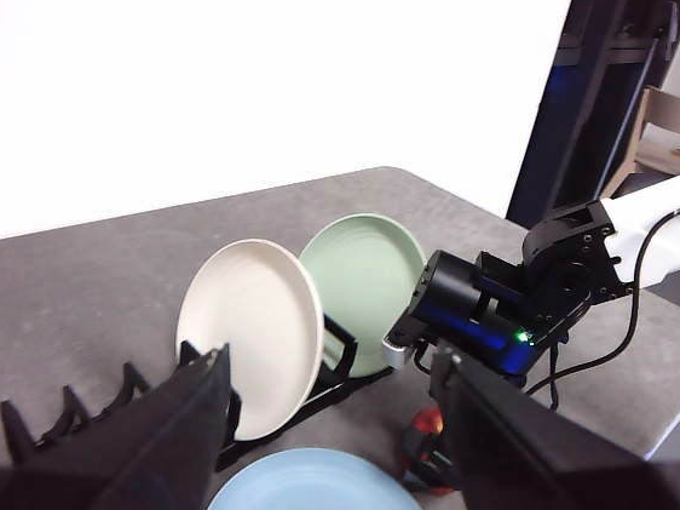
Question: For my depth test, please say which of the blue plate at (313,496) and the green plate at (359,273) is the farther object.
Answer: the green plate

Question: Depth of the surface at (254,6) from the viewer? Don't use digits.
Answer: ninety-one centimetres

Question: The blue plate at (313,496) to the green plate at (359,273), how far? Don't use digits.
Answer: twenty-six centimetres

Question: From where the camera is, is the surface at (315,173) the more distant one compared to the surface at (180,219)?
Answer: yes

